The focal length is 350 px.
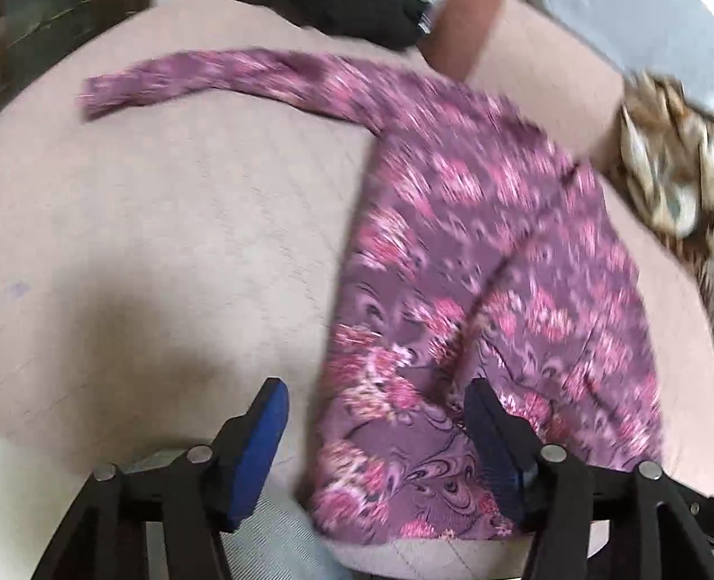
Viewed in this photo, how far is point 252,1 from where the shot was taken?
1.526ft

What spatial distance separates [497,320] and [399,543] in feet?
0.589

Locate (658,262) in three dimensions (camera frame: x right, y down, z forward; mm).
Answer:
(566, -52, 482)

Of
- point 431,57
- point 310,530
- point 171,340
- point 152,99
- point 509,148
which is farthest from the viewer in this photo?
point 431,57

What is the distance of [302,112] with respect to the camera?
1.131 ft

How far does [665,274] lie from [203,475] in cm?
74.4

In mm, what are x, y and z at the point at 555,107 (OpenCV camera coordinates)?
(386, -364, 544)

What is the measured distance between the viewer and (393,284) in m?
0.244

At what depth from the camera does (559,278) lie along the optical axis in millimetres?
317

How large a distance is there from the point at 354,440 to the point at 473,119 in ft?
1.522

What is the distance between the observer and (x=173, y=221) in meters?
0.241

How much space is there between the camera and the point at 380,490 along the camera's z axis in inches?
7.15

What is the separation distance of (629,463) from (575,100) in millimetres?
642

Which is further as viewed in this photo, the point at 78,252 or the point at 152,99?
the point at 152,99

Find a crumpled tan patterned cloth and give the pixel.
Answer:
(704, 189)

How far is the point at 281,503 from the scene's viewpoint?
0.163 meters

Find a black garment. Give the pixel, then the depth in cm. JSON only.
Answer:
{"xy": [334, 6], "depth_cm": 43.6}

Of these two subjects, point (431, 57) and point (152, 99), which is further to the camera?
point (431, 57)

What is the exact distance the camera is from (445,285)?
0.285m
